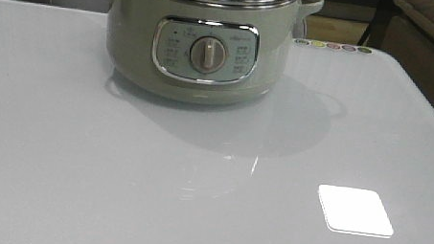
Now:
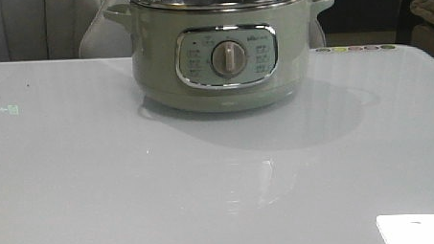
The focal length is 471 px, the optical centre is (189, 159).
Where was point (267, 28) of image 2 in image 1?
[252, 29]
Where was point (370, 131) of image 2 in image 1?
[332, 148]
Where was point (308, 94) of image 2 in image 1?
[280, 93]
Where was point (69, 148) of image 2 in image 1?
[29, 120]
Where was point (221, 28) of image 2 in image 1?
[205, 22]
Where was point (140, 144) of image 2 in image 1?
[104, 126]
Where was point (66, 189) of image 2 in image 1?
[21, 171]
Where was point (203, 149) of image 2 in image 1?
[168, 144]
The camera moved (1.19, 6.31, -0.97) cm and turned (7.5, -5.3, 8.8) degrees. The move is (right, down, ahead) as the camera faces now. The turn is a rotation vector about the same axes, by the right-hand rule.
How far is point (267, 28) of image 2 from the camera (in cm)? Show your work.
In image 1: (252, 29)
Lens distortion: small
Corrected for the turn = (252, 29) rotated by (-7.5, 5.3, -8.8) degrees = (279, 81)
Parallax in y = 81 - 28 = 53 px
Pixels from centre = 81 - 159 = -78 px
Depth = (focal length × move down - pixels from centre × move ahead) / parallax = (471 × 6.31 - (-78) × (-0.97)) / 53 = (2972.01 - 75.66) / 53 = 2896.35 / 53 = 54.6 cm
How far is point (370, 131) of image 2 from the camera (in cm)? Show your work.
In image 1: (332, 148)
Lens distortion: small
Corrected for the turn = (332, 148) rotated by (-7.5, 5.3, -8.8) degrees = (383, 184)
Parallax in y = 184 - 131 = 53 px
Pixels from centre = 184 - 159 = 25 px
Depth = (focal length × move down - pixels from centre × move ahead) / parallax = (471 × 6.31 - 25 × (-0.97)) / 53 = (2972.01 - (-24.25)) / 53 = 2996.26 / 53 = 56.5 cm
